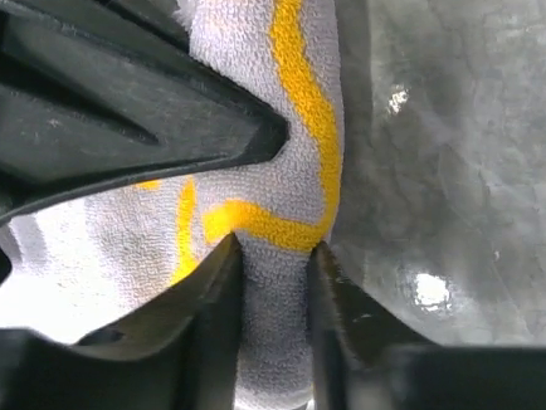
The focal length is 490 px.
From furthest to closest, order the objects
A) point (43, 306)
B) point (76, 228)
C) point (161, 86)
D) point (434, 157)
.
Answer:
point (43, 306) → point (76, 228) → point (434, 157) → point (161, 86)

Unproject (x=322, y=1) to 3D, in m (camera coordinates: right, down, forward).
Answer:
(0.013, -0.053, 0.127)

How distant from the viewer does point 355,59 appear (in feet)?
0.48

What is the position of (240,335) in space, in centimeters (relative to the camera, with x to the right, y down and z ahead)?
(-0.9, 3.6, 13.9)

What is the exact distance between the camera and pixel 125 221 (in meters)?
0.20

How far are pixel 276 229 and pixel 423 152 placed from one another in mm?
51

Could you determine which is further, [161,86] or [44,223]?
[44,223]

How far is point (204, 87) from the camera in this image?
124mm

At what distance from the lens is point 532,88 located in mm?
128

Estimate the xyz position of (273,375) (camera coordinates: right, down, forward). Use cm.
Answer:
(0.0, 4.8, 14.0)

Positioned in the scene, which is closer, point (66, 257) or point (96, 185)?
point (96, 185)

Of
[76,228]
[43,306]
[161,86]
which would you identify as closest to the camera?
[161,86]

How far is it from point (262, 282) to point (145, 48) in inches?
2.70

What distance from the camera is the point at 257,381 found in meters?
0.14

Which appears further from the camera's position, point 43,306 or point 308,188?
point 43,306

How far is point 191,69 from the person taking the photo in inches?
4.88

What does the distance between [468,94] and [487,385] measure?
12.0 centimetres

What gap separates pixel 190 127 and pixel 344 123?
0.141 feet

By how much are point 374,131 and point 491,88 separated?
0.04m

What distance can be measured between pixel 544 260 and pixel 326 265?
0.229 feet

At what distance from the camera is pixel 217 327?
0.10 meters

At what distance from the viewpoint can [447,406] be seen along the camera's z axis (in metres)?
0.03

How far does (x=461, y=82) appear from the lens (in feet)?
0.44
